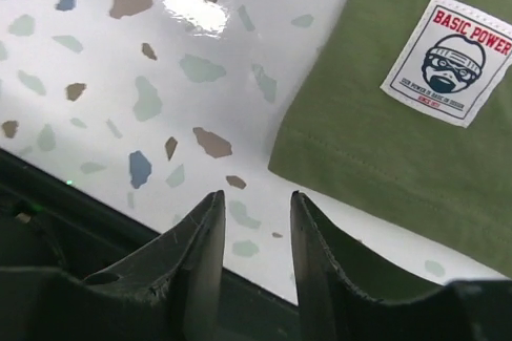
Prompt: Say how far the green cloth at pixel (494, 189) is from the white sewn label at pixel (458, 52).
Response: The distance is about 64 mm.

Prompt: What's the white sewn label's width?
Response: Best guess: 39 mm.

